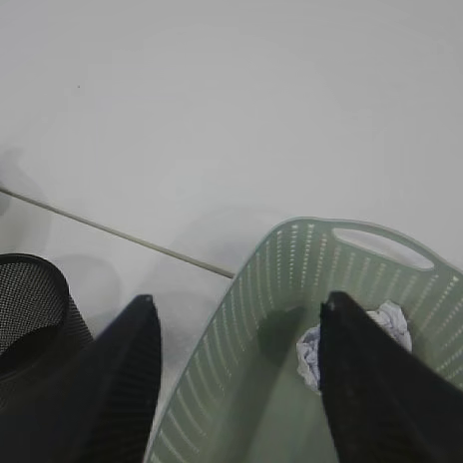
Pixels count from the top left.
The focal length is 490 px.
how much do i slide the jaws over and up or down so they're lined up on the basket @ [240, 405]
A) right: 0 centimetres, then up: 20 centimetres B) right: 0 centimetres, then down: 20 centimetres
Answer: B
Along the approach axis, how far is the basket @ [240, 405] ahead of the jaws?
A) 67 centimetres B) 15 centimetres C) 7 centimetres D) 32 centimetres
Answer: B
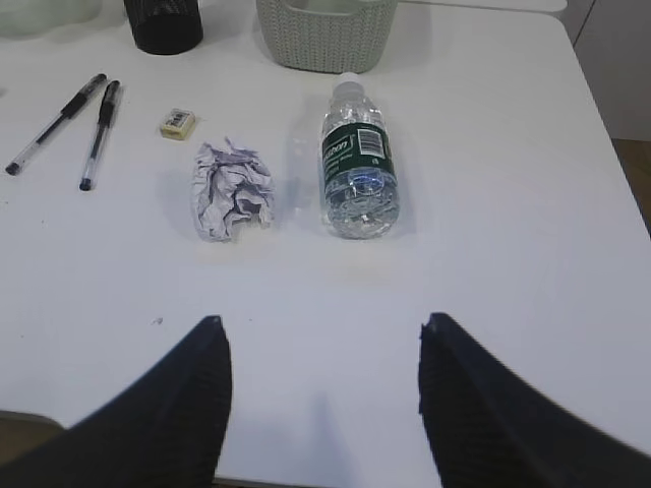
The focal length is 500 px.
Along the approach axis, how far is the bottle @ [362, 203] ahead of the jaws?
A) 25 centimetres B) 60 centimetres C) 93 centimetres D) 39 centimetres
Answer: A
